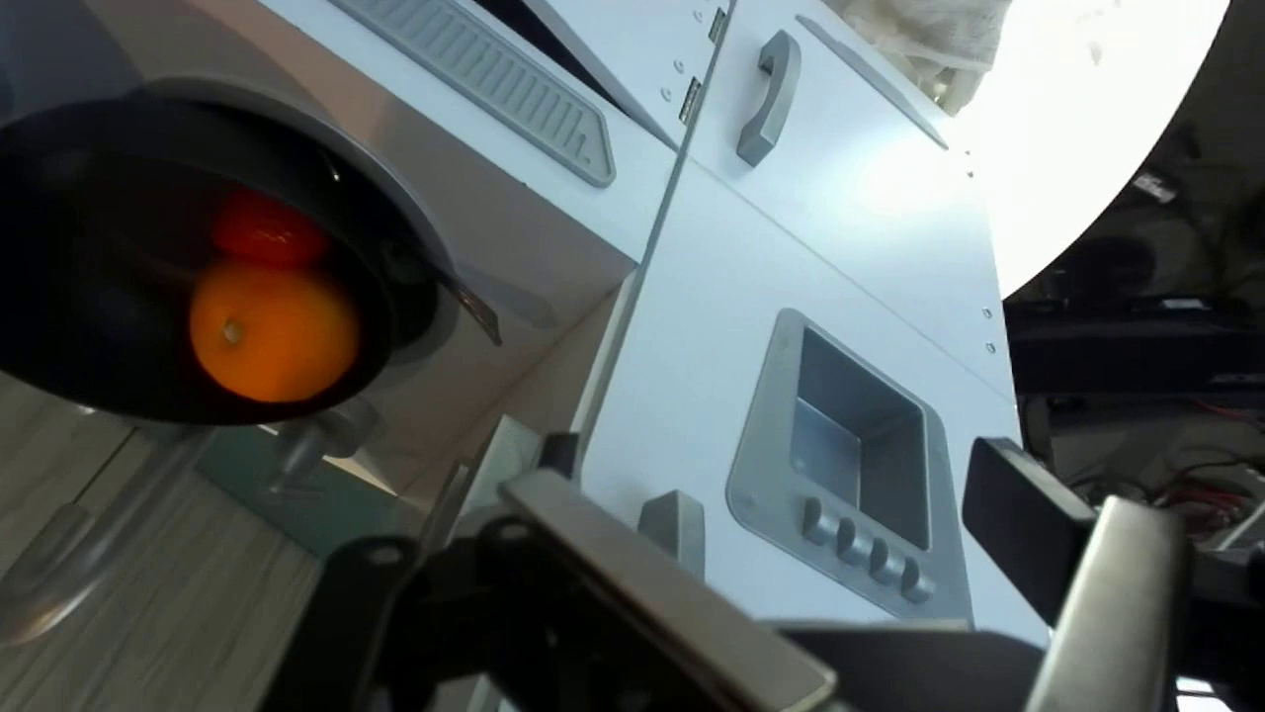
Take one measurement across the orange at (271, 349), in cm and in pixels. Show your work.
Physical size ≈ 6.4 cm
Edge pixels: (264, 402), (282, 269)
Apparent size = √((282 − 264)² + (402 − 269)²) = 134 px
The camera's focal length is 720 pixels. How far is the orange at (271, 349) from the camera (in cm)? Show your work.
Depth = focal length × physical size / apparent size = 720 × 6.4 / 134 = 34.4 cm
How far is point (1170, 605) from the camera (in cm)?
8.9
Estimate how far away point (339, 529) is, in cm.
158.1
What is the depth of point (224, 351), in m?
0.324
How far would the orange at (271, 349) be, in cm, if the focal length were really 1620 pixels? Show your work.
Depth = focal length × physical size / apparent size = 1620 × 6.4 / 134 = 77.4 cm
